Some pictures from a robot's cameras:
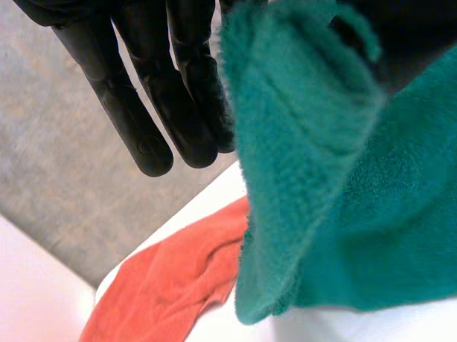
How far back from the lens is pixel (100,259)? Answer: about 70.5 cm
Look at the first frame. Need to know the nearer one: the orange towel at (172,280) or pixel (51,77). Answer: the orange towel at (172,280)
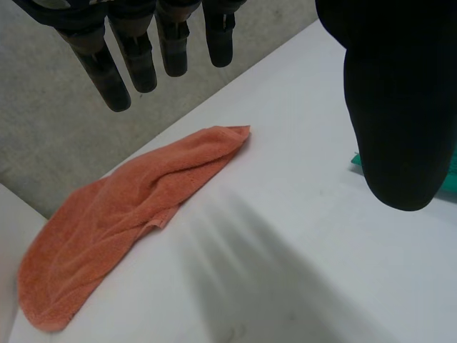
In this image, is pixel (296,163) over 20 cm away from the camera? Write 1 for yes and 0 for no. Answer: 1
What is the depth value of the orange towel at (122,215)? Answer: about 38.7 cm
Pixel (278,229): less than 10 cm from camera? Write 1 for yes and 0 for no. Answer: 0
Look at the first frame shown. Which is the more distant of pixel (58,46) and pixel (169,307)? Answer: pixel (58,46)
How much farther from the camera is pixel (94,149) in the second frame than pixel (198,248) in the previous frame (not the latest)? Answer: 22.8 cm
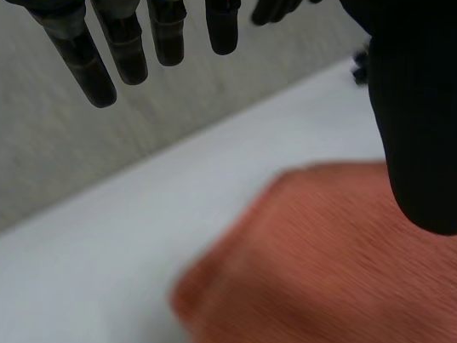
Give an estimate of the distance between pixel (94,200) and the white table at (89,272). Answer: about 23.7 cm
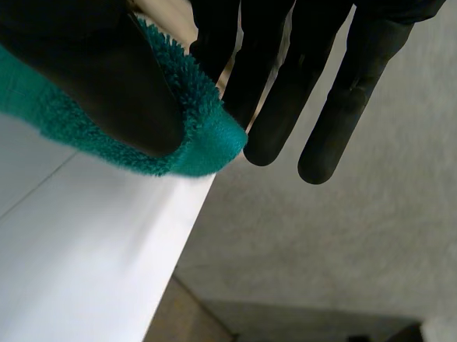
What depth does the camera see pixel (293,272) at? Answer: about 106.4 cm
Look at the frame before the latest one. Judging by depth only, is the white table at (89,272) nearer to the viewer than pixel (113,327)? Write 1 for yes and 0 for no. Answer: 0
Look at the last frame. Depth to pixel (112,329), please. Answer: about 20.1 cm
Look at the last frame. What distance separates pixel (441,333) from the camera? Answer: about 106.0 cm
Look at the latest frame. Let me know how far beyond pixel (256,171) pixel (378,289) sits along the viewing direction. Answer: about 15.5 cm
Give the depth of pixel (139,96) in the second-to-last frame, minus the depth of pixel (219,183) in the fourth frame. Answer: -24.8 cm
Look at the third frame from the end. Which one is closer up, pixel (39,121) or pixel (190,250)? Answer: pixel (190,250)
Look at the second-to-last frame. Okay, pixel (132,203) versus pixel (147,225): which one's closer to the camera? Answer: pixel (147,225)
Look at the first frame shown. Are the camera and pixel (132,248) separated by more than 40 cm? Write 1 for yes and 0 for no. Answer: 1
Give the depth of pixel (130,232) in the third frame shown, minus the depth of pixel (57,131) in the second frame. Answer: -22.0 cm
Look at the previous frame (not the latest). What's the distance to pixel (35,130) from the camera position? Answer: about 57.8 cm
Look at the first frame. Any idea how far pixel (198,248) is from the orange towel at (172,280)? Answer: about 6.1 cm
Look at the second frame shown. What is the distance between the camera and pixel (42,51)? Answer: about 56.2 cm
